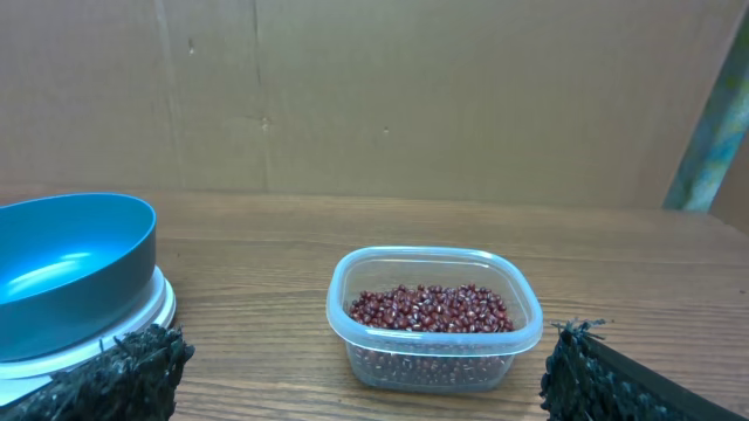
Given the gripper's current pointing direction, how far ahead of the fingertips is the white scale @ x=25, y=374 (millimetres)?
Answer: Close to 115 millimeters.
Given the gripper's current pointing direction, how far ahead of the fingertips is the bowl @ x=76, y=237 (millimetres)?
Answer: Close to 245 millimeters.
Based on the hand-eye camera, up or down to aim at the white scale?
Answer: Move the hand down.
Where does the bowl @ x=76, y=237 sit laterally compared with the fingertips (millimetres)?
Answer: About 287 millimeters to the left.
Is the target, the white scale, left or right of where the fingers are?
Answer: I'd say left.
